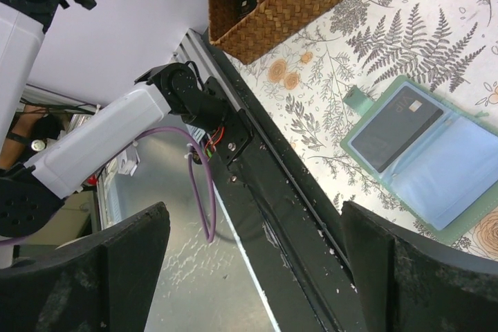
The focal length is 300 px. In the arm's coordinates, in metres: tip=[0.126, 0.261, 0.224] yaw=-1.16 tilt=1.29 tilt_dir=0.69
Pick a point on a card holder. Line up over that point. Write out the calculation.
Card holder: at (466, 158)
Where the gripper would land: (408, 233)
Gap right in the picture ≈ 0.063 m
Gap up in the picture ≈ 0.061 m
Picture right, in the arm's axes = (cos(yaw), sin(yaw)) = (cos(-1.16), sin(-1.16)) = (0.399, -0.917)
Picture up, in the arm's axes = (-sin(yaw), cos(yaw)) = (0.917, 0.399)
Move = gap right * picture right + gap up * picture up = 0.063 * (0.399, -0.917) + 0.061 * (0.917, 0.399) = (0.081, -0.033) m
Goal = tip + move = (0.126, 0.261) + (0.081, -0.033) = (0.207, 0.228) m
Distance to move = sqrt(0.081^2 + (-0.033)^2) = 0.087 m
Lined up to begin with (within 0.02 m)? 0.087 >= 0.02, so no
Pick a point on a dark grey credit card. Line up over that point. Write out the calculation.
Dark grey credit card: at (407, 115)
Where the gripper would land: (408, 233)
Gap right in the picture ≈ 0.020 m
Gap up in the picture ≈ 0.119 m
Picture right, in the arm's axes = (cos(yaw), sin(yaw)) = (cos(-1.16), sin(-1.16)) = (0.399, -0.917)
Picture up, in the arm's axes = (-sin(yaw), cos(yaw)) = (0.917, 0.399)
Move = gap right * picture right + gap up * picture up = 0.020 * (0.399, -0.917) + 0.119 * (0.917, 0.399) = (0.117, 0.029) m
Goal = tip + move = (0.126, 0.261) + (0.117, 0.029) = (0.243, 0.290) m
Distance to move = sqrt(0.117^2 + 0.029^2) = 0.121 m
Lined up to begin with (within 0.02 m)? 0.121 >= 0.02, so no
